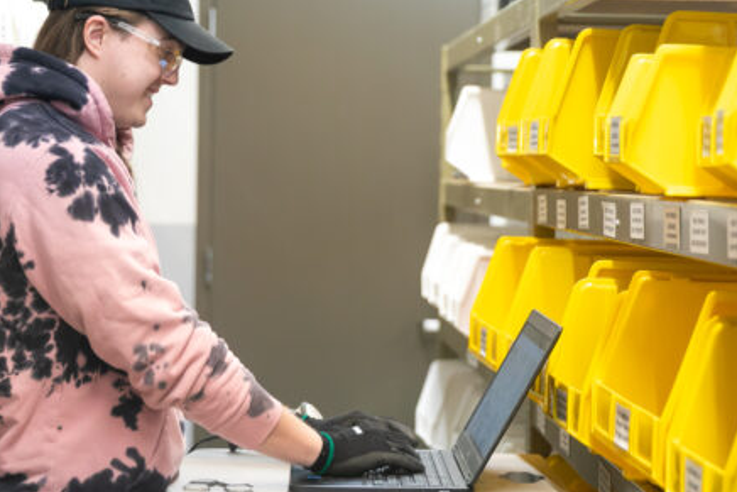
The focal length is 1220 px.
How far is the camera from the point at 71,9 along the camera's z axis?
2315 mm

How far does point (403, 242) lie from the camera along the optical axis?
548 cm

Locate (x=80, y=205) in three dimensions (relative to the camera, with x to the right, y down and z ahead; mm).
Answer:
(-476, -67, 2017)

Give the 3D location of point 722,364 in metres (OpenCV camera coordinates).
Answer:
(0.54, 0.18, 1.84)

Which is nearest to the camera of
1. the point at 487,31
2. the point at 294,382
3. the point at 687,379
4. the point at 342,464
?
the point at 687,379

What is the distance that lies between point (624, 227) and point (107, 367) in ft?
3.18

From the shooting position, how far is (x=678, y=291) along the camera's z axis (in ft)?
7.34

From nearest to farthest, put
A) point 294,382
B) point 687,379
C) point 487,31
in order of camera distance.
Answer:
point 687,379 < point 487,31 < point 294,382

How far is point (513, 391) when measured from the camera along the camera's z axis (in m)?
2.29

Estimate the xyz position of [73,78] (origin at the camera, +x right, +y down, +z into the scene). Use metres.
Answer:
(-0.52, -0.30, 2.15)

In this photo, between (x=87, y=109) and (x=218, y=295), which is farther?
(x=218, y=295)

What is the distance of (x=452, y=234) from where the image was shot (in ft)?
14.1

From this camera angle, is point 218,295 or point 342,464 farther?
point 218,295

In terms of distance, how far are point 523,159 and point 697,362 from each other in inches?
47.2

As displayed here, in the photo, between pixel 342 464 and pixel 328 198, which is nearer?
pixel 342 464

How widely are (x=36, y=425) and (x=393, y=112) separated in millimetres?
3554

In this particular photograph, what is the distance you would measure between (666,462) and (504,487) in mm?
578

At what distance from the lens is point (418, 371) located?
548 centimetres

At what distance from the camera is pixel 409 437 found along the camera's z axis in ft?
8.16

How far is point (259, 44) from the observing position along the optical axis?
5.48 metres

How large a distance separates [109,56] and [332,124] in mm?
3183

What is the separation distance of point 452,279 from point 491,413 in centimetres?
146

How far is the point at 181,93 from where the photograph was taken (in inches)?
214
